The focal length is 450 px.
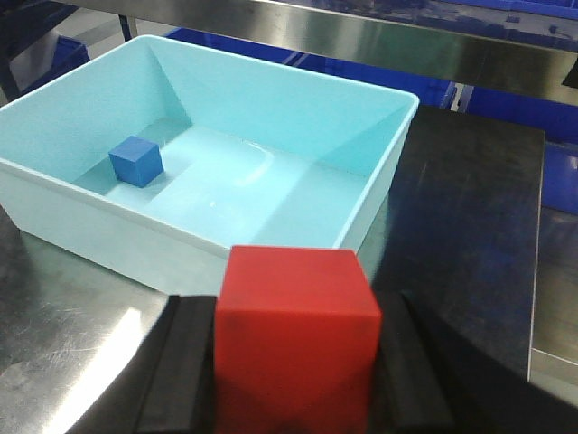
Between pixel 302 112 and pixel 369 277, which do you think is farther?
pixel 302 112

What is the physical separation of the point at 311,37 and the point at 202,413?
1.856 feet

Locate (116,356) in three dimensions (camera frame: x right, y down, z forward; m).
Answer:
(-0.122, 0.109, 0.319)

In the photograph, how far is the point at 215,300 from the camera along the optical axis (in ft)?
0.342

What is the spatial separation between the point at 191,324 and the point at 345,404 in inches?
1.53

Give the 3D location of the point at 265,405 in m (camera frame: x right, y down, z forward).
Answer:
(-0.005, 0.045, 0.099)

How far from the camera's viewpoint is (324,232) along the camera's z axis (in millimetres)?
412

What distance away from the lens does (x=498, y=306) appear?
14.22 inches

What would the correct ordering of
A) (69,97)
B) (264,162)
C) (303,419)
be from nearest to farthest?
(303,419)
(69,97)
(264,162)

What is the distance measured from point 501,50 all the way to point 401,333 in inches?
19.57

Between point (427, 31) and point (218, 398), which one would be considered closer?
point (218, 398)

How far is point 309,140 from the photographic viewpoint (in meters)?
0.480

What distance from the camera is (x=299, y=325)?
9.1 centimetres

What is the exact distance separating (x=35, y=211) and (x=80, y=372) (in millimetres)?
137

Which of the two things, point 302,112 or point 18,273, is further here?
point 302,112

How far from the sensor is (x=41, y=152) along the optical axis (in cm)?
42.2

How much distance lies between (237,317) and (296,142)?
1.347ft

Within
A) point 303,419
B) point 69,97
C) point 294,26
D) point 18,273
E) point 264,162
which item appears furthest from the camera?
point 294,26

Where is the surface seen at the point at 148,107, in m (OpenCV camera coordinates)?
(-0.164, -0.111, 0.525)

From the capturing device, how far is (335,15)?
55.3 cm

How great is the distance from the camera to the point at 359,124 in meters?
0.442

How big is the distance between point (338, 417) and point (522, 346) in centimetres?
29.1

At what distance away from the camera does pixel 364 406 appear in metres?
0.101
